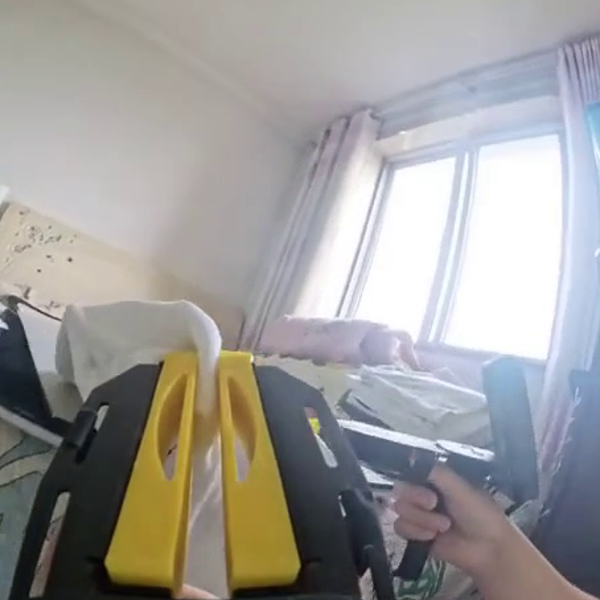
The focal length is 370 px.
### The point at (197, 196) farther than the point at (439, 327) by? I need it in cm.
About 87 centimetres

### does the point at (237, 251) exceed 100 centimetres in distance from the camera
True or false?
True

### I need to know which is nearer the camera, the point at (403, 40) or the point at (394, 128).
The point at (403, 40)

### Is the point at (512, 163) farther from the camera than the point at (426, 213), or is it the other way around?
The point at (426, 213)

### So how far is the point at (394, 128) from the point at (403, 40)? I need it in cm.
About 85 centimetres

